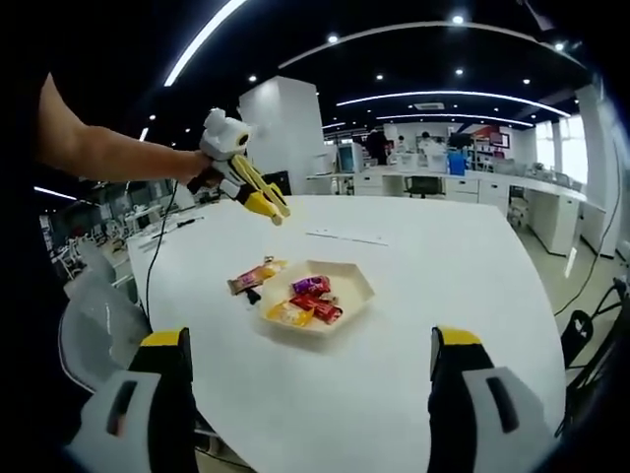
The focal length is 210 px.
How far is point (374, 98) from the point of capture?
4.174 meters

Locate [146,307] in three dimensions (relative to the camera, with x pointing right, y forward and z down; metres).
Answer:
(-0.441, 0.399, 0.184)

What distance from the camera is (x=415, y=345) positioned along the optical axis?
24.6cm

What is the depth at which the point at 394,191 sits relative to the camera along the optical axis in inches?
104.84

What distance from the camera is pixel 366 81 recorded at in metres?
3.530

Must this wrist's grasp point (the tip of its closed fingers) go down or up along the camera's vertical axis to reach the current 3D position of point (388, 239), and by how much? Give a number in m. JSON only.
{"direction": "up", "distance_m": 0.052}

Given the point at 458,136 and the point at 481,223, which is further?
the point at 458,136

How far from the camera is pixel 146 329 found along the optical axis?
0.327m

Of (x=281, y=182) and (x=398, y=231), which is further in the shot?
(x=281, y=182)

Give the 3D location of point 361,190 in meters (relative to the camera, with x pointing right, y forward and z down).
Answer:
(0.631, 2.516, -0.607)

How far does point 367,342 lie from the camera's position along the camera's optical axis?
27.4cm

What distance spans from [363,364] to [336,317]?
102mm

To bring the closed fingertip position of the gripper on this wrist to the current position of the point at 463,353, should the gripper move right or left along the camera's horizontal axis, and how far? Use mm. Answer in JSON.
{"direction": "right", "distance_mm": 55}

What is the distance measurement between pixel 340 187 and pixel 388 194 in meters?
1.372

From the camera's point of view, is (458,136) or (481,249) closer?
(481,249)

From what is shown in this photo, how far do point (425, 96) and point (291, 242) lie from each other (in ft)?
19.843

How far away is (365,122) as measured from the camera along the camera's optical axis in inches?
219.45

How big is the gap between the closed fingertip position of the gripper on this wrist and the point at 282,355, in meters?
0.197

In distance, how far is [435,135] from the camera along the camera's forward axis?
206.94 inches

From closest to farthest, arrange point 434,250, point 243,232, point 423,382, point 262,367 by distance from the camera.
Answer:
point 423,382
point 262,367
point 434,250
point 243,232

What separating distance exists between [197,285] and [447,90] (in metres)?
5.538

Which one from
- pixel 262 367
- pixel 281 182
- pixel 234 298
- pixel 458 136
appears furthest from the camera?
pixel 458 136

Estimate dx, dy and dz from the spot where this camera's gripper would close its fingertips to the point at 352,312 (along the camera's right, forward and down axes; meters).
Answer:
(0.053, 0.178, 0.060)

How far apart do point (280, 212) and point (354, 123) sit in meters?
6.484

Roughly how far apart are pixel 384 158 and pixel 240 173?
4483mm

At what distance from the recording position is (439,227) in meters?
0.622

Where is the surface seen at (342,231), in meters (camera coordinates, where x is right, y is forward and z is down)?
(0.105, 0.712, -0.027)
